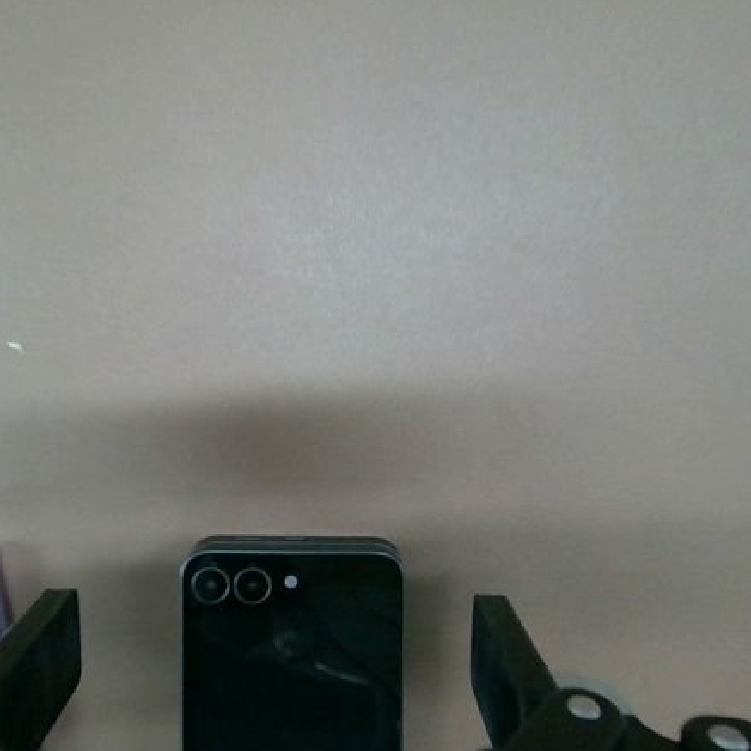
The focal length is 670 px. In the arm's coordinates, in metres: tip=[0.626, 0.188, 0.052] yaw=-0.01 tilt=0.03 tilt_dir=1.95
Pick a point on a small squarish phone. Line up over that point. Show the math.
Small squarish phone: at (289, 619)
Where the gripper would land: (289, 542)
Error right in the image ~ -0.001 m
Error up in the image ~ -0.024 m
Image right, in the arm's axes = (cos(yaw), sin(yaw)) = (cos(-0.01), sin(-0.01)) = (1.000, -0.010)
Image up, in the arm's axes = (-sin(yaw), cos(yaw)) = (0.010, 1.000)
Move = error right * image right + error up * image up = -0.001 * (1.000, -0.010) + (-0.024) * (0.010, 1.000) = (-0.001, -0.024) m
Goal = tip + move = (0.626, 0.188) + (-0.001, -0.024) = (0.625, 0.164) m
Distance to move = sqrt((-0.001)**2 + (-0.024)**2) = 0.024 m
Lined up already (within 0.02 m)? 0.024 >= 0.02, so no
